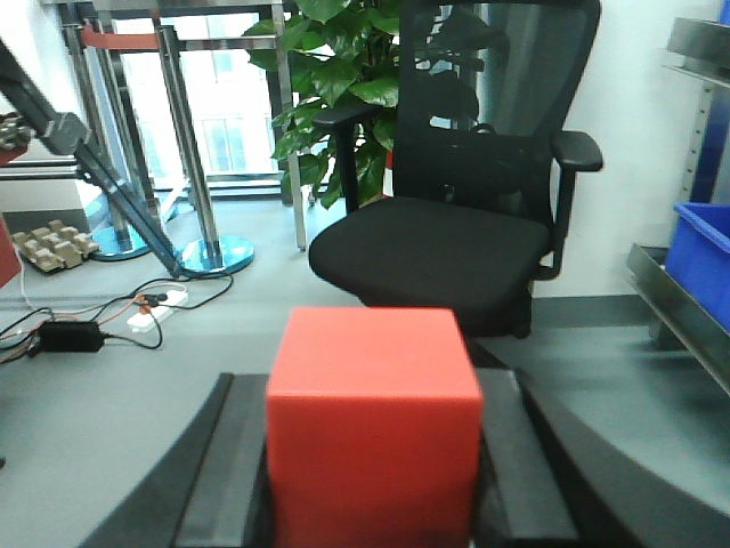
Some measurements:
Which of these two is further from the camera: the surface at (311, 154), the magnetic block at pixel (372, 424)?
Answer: the surface at (311, 154)
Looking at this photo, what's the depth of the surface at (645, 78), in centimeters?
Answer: ~136.7 cm
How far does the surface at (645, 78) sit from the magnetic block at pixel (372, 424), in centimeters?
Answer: ~152.1 cm
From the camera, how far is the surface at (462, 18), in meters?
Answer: ~1.377 m
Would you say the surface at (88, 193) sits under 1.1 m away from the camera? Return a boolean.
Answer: false
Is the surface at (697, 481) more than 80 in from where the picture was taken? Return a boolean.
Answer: false
